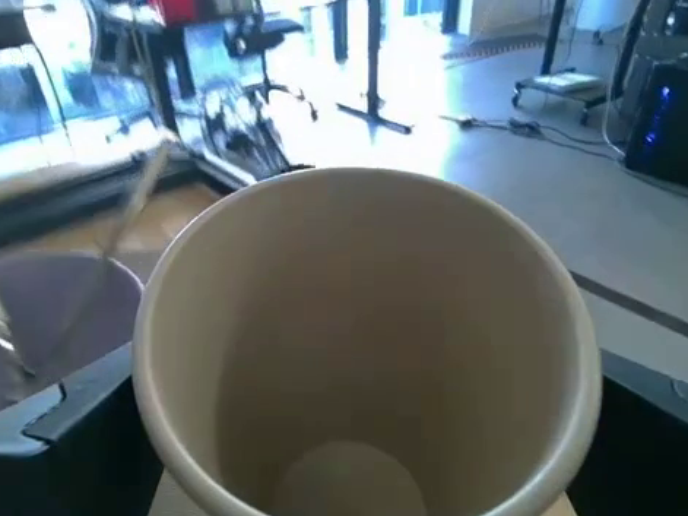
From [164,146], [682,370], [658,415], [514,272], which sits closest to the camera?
[658,415]

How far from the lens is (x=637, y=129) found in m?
2.34

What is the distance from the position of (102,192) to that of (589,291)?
157.8 centimetres

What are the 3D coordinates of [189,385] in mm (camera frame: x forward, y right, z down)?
(87, -29, 24)

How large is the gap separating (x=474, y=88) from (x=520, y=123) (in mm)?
755

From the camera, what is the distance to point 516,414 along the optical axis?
3.53 inches

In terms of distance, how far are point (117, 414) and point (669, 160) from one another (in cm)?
268.6

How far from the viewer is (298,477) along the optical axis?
12.9cm

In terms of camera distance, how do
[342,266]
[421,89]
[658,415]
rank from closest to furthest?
[658,415] < [342,266] < [421,89]

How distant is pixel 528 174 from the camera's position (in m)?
2.34

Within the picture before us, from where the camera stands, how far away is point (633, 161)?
2383mm

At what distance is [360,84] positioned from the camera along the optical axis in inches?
141.18

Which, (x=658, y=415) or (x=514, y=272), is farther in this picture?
(x=514, y=272)

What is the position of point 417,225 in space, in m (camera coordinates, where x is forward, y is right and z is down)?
(0.102, 0.015, -0.007)

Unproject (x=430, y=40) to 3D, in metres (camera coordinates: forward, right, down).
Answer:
(4.576, 0.813, -2.073)

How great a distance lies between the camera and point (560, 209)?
2.07 metres

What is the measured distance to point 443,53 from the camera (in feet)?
13.96

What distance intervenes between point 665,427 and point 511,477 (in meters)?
0.03

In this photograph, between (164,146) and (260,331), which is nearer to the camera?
(260,331)

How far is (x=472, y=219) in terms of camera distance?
9.5 cm

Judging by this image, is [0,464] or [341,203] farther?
[341,203]

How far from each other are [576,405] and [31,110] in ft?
10.44

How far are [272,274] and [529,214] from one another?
6.885 ft
